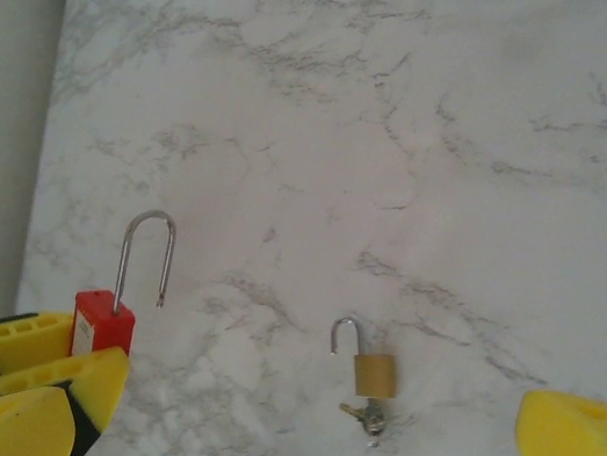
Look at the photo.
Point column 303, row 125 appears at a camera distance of thirty-five centimetres.
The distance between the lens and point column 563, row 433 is eight centimetres.
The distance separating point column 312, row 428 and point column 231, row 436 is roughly eight centimetres.
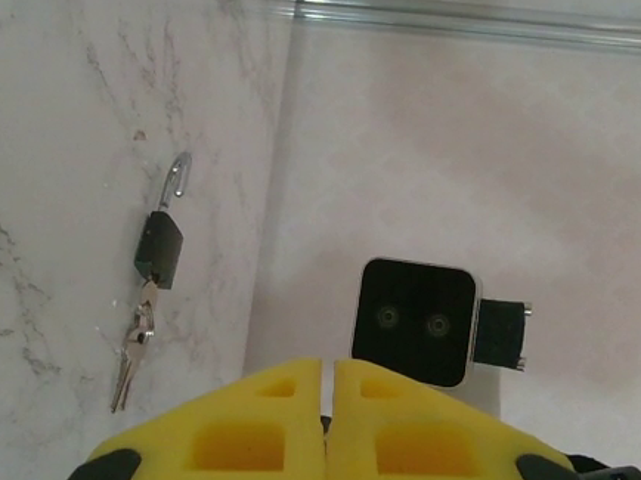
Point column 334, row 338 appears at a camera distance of seventy-one centimetres.
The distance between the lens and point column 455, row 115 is seventy-six centimetres.
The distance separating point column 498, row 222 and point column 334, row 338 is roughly twenty-five centimetres.
